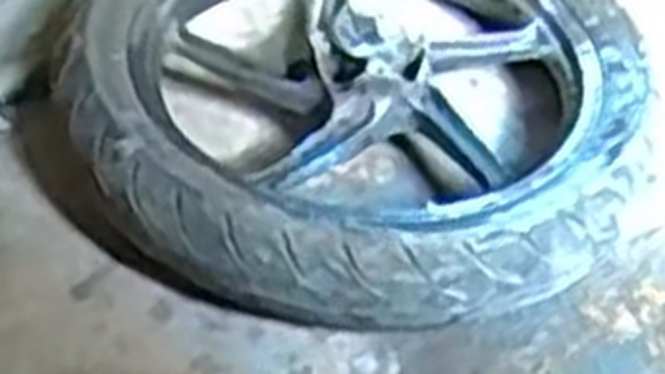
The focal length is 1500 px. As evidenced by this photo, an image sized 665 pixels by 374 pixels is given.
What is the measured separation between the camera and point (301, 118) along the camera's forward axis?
1.215 meters

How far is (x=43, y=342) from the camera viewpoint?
1.048 meters

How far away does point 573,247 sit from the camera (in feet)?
3.521

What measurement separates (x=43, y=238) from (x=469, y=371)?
1.091ft

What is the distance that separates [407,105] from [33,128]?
303 millimetres

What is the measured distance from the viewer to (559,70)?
1.255 meters

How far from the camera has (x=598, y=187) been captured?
109.1cm

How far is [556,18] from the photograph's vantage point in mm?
1268

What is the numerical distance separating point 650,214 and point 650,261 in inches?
1.89

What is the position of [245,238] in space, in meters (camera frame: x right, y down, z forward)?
(-0.060, 0.035, 1.037)

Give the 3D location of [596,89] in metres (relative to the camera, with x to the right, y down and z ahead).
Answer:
(0.213, -0.079, 1.205)

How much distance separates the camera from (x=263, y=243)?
1034 millimetres

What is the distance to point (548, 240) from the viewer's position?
1.064m

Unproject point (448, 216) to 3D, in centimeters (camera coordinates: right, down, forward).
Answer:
(8.4, 2.2, 108.6)

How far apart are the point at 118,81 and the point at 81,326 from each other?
19.8 cm

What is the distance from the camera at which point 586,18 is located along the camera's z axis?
1.252 metres

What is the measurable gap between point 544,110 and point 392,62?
0.171 meters

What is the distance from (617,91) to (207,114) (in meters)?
0.342
